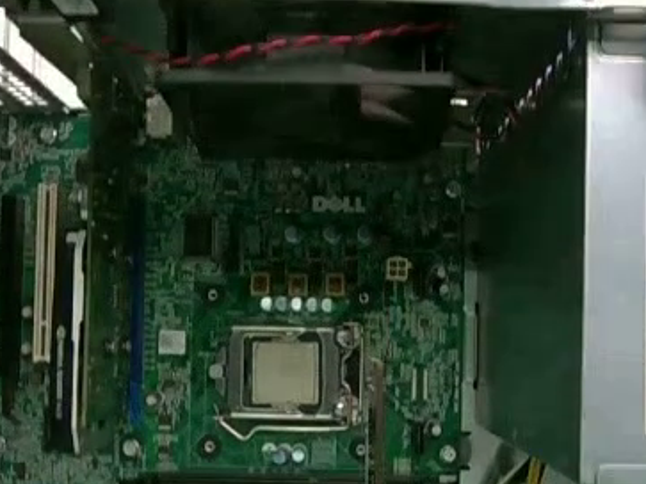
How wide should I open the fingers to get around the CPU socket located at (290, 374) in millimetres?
Approx. 66 millimetres

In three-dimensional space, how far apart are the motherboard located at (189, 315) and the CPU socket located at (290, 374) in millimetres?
Approx. 59 millimetres

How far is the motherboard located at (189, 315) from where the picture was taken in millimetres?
Approx. 351 millimetres

